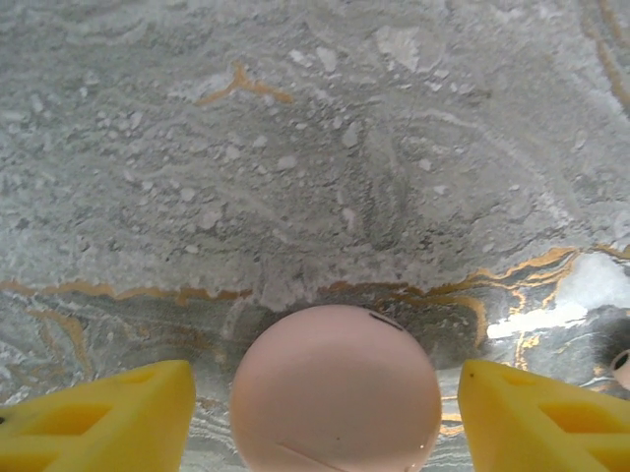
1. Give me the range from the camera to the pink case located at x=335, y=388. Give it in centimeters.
The camera is 8.1 centimeters from the pink case located at x=335, y=388.
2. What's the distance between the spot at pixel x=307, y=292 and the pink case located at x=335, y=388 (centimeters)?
Close to 2.5 centimeters.
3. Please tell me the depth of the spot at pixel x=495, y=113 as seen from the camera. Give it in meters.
Roughly 0.086 meters.
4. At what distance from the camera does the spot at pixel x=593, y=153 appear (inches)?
The camera is 3.5 inches from the spot at pixel x=593, y=153.
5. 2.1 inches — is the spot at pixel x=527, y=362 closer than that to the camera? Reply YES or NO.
NO.
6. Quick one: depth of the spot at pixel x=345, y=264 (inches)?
The depth is 3.7 inches.
